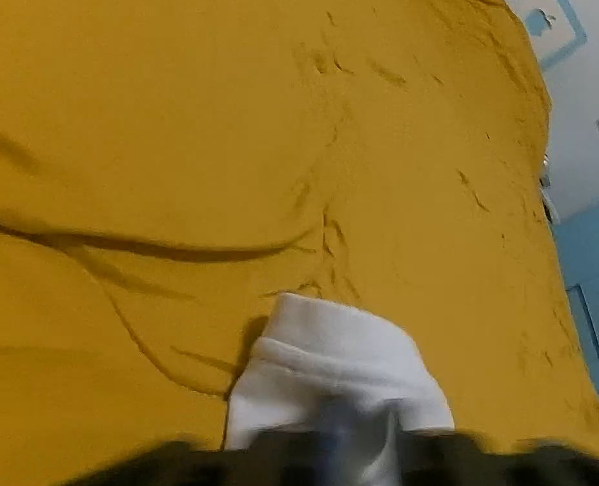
point <508, 280> camera distance:
47 cm.
measured distance point <508, 280> to point <174, 353>:
41 cm.
camera depth of point <471, 73>:
103 cm.
range point <563, 77> to point <24, 71>:
179 cm.
estimated depth of point <174, 353>:
15 cm.
Euclidean distance point <586, 135> to point <471, 73>:
95 cm.
point <24, 71>-point <563, 77> closer to camera:
Point <24, 71>.
